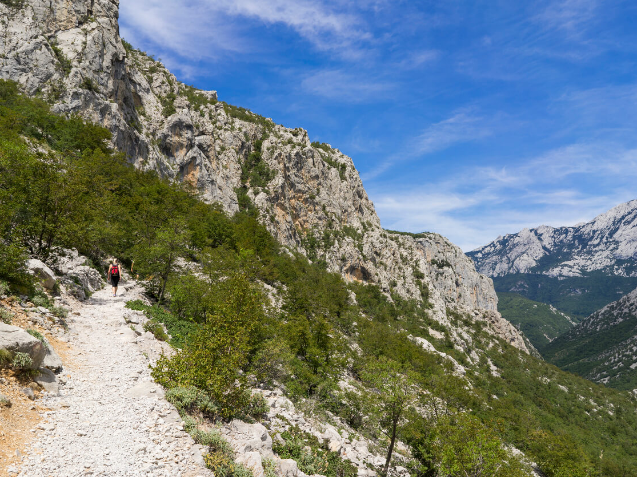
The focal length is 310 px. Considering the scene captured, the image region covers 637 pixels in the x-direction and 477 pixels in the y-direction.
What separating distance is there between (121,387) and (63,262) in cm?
1537

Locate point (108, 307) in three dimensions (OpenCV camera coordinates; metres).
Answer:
(-13.92, 4.61, 20.68)

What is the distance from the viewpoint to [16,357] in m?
9.79

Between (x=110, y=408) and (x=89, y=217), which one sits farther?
(x=89, y=217)

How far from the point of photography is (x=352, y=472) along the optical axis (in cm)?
1741

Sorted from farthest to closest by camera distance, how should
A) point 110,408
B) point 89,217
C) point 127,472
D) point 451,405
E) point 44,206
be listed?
1. point 451,405
2. point 89,217
3. point 44,206
4. point 110,408
5. point 127,472

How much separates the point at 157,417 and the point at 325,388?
20.8m

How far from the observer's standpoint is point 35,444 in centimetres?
796

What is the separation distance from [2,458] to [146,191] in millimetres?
49392

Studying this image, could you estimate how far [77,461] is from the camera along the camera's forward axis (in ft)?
26.1

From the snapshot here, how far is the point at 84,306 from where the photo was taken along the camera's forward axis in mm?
19533

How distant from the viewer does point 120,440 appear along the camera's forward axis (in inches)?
359

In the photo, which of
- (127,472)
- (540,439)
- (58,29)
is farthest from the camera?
(58,29)

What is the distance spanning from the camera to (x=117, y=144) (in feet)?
207

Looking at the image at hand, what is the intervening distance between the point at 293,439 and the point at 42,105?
6572 cm

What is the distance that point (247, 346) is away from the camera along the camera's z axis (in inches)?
572

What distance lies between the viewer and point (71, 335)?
1490 cm

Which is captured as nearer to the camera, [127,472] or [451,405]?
[127,472]

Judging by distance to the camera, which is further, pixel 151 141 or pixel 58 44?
pixel 151 141

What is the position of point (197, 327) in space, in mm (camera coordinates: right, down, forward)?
(-8445, 6227, 21784)

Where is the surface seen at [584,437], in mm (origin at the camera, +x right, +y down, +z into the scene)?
(65088, 48751, 77817)

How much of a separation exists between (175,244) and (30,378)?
53.7 ft

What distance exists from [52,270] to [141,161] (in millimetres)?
57497
